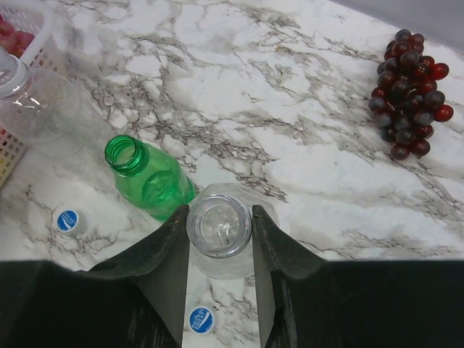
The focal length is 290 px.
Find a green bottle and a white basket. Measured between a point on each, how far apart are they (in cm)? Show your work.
Green bottle: pixel (150, 179), depth: about 23.6 cm
White basket: pixel (31, 16), depth: about 34.9 cm
Gap across the image: about 27.1 cm
Depth gap = 34.9 - 23.6 = 11.3 cm
Distance = sqrt(gap across the image^2 + depth gap^2) = sqrt(27.1^2 + 11.3^2) = 29.4 cm
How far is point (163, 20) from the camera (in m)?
0.458
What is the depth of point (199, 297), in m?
0.321
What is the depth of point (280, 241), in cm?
9.4
